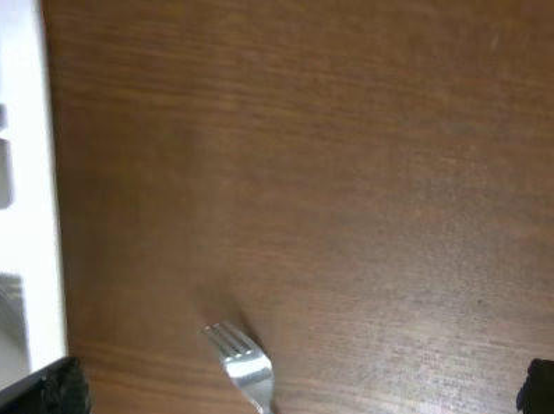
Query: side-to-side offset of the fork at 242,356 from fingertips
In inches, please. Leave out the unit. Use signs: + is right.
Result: -1.5
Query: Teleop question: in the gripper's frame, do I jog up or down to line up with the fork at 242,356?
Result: down
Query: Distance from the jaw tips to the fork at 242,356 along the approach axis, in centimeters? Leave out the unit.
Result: 13.8
